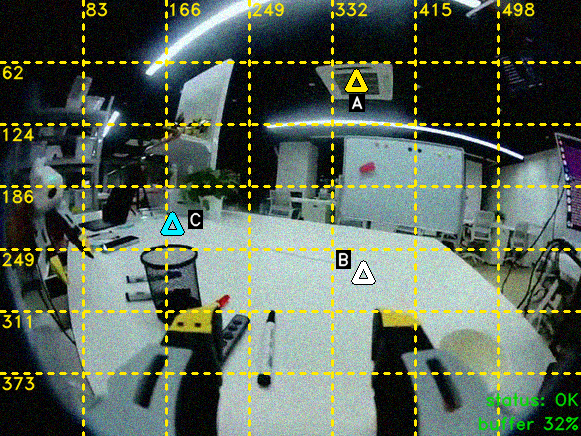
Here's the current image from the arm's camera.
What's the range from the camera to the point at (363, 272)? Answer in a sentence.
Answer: From the look of it, the point at (363, 272) is 45.4 centimetres from the camera.
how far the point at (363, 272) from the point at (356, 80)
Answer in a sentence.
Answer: The point at (363, 272) and the point at (356, 80) are 257.6 centimetres apart.
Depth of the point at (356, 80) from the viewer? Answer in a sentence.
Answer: The camera sees the point at (356, 80) at a depth of 198.6 centimetres.
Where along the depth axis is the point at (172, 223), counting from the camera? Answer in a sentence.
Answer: From the look of it, the point at (172, 223) is 84.5 centimetres from the camera.
